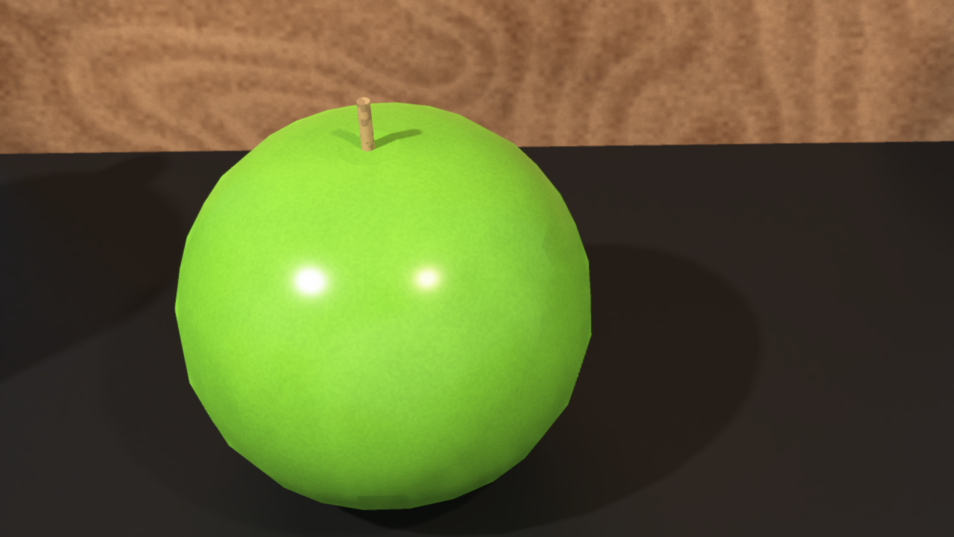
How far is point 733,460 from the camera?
375mm

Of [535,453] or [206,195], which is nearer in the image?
[535,453]

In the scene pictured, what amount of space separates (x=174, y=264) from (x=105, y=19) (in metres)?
0.065

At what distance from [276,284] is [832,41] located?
180mm

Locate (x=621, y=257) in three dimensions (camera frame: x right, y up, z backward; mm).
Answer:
(34, 3, -430)

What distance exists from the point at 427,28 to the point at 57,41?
3.67 inches

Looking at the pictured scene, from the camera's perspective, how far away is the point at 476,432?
33.2cm

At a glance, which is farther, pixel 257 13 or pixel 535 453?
pixel 257 13

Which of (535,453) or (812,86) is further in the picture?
(812,86)

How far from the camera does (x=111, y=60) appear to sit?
0.459m

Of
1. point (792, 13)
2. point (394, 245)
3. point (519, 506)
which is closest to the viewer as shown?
point (394, 245)

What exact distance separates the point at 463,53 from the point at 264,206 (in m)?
0.131

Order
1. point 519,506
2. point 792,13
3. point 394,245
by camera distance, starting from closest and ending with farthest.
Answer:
point 394,245
point 519,506
point 792,13

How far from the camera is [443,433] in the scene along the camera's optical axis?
0.329m

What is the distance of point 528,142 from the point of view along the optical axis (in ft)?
1.533

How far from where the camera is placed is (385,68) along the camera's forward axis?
1.496ft

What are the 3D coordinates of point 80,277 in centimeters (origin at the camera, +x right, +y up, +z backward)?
(-9.5, -0.2, -43.5)

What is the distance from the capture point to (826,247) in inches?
16.88

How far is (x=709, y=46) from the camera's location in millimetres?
447

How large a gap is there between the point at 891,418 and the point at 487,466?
9.4 cm

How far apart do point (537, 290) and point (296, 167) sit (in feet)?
0.164

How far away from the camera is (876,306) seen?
16.17 inches

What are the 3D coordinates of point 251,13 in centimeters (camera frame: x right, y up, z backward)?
(-5.5, 6.3, -44.8)
